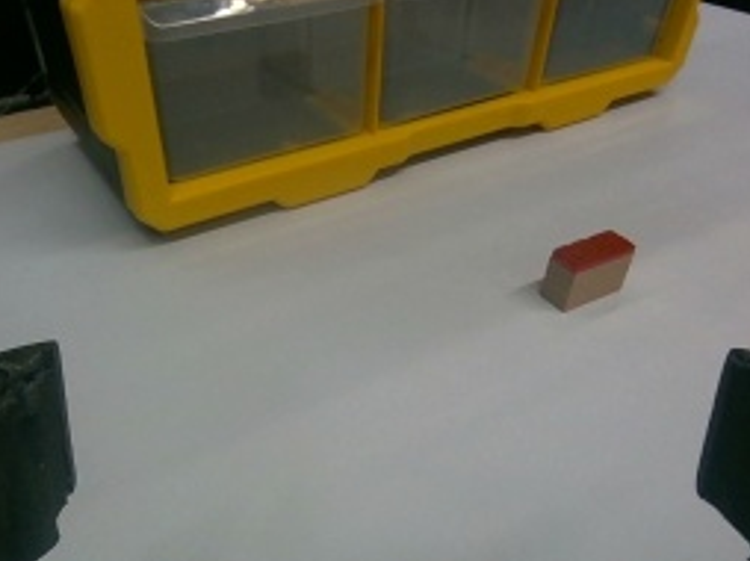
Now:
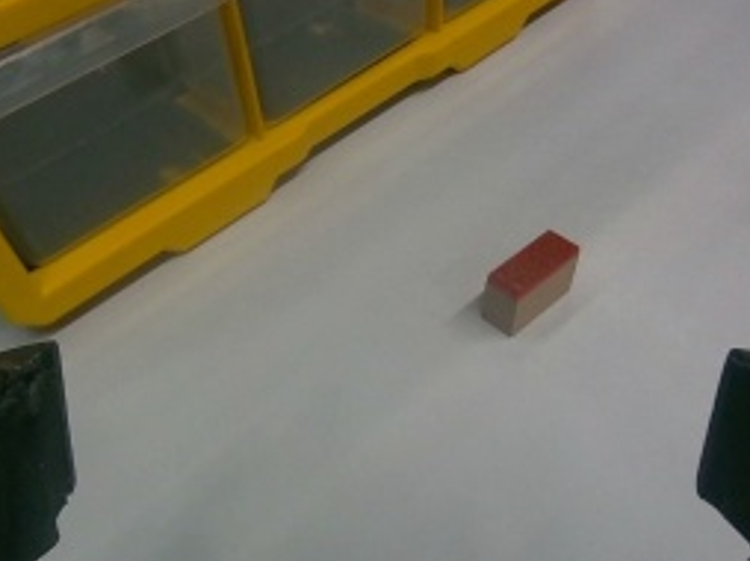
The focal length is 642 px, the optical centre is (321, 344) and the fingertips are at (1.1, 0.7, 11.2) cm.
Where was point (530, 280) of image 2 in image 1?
[589, 260]
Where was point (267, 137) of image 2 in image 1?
[378, 133]
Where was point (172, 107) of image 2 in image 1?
[301, 103]
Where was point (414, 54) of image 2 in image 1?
[512, 103]
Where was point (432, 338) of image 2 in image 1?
[493, 301]
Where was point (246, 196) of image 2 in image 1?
[350, 177]
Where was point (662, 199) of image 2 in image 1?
[712, 242]
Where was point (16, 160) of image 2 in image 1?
[179, 107]
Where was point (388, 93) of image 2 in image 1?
[484, 129]
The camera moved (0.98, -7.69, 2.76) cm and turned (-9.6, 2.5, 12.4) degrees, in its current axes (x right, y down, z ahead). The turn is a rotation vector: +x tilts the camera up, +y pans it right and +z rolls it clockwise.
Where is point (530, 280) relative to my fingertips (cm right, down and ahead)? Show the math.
Same point in image 1: (589, 260)
Lens distortion: small
Corrected for the turn = (589, 260) rotated by (9.6, -2.5, -12.4) degrees = (531, 95)
Shift in y = 95 - 280 = -185 px
Pixels from centre = 95 - 344 = -249 px
Depth = (focal length * move down - pixels from centre * move ahead) / shift = (642 * (-7.69) - (-249) * 2.76) / (-185) = (-4936.98 - (-687.24)) / (-185) = -4249.74 / (-185) = 23.0 cm
Right of the camera = (x - centre x) * depth / focal length = (530 - 321) * 23.0 / 642 = 7.5 cm
Down from the camera = (y - centre y) * depth / focal length = (280 - 344) * 23.0 / 642 = -2.3 cm
From the fingertips = (right, down, depth) - fingertips = (7.5, -2.3, 23.0) - (1.1, 0.7, 11.2) = (6.4, -3.0, 11.8) cm
Would closing now pinch that exact spot? no
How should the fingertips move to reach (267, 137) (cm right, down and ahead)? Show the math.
Same point in image 1: (378, 133)
Lens distortion: small
Corrected for the turn = (378, 133) rotated by (9.6, -2.5, -12.4) degrees = (291, 2)
Shift in y = 2 - 137 = -135 px
Pixels from centre = 2 - 344 = -342 px
Depth = (focal length * move down - pixels from centre * move ahead) / shift = (642 * (-7.69) - (-342) * 2.76) / (-135) = (-4936.98 - (-943.92)) / (-135) = -3993.06 / (-135) = 29.6 cm
Right of the camera = (x - centre x) * depth / focal length = (267 - 321) * 29.6 / 642 = -2.5 cm
Down from the camera = (y - centre y) * depth / focal length = (137 - 344) * 29.6 / 642 = -9.5 cm
From the fingertips = (right, down, depth) - fingertips = (-2.5, -9.5, 29.6) - (1.1, 0.7, 11.2) = (-3.6, -10.2, 18.4) cm
Would closing now pinch that exact spot? no
